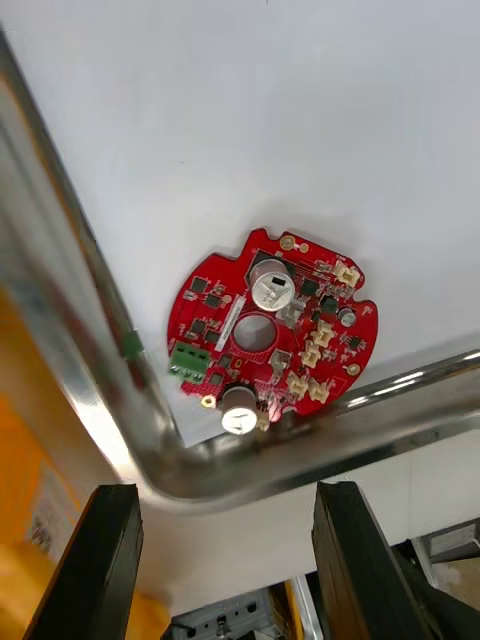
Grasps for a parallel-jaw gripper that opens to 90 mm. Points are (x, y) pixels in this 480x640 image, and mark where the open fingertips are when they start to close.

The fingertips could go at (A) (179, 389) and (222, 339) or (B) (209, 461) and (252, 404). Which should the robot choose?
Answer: A

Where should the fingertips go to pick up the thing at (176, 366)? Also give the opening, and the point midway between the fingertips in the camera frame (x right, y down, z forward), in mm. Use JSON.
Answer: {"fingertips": [[175, 379], [202, 334]], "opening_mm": 27, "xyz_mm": [-19, 21, 173]}

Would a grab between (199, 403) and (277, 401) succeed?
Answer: Yes

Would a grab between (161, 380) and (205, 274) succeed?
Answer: No

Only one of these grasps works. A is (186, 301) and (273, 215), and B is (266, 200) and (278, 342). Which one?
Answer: B

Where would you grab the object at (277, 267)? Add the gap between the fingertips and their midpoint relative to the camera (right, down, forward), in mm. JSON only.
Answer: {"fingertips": [[221, 289], [316, 265]], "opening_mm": 38, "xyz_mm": [15, -13, 155]}

